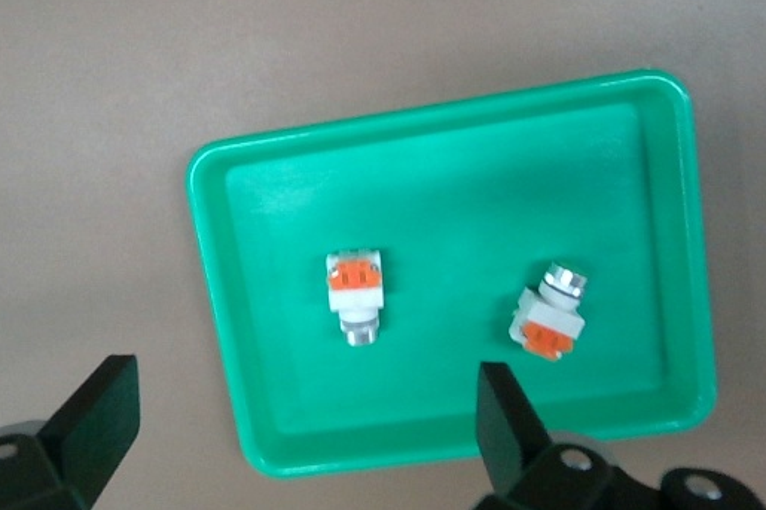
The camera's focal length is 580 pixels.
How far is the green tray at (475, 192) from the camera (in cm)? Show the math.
Physical size ≈ 33.5 cm
Opposite edges: (216, 323), (702, 243)
Size in pixels = √((702 - 216)² + (323 - 243)²) = 493 px
Distance = focal length × physical size / size in pixels = 580 × 33.5 / 493 = 39.4 cm
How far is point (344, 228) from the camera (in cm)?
41.7
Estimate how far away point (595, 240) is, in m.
0.409
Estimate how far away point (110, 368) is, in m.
0.140
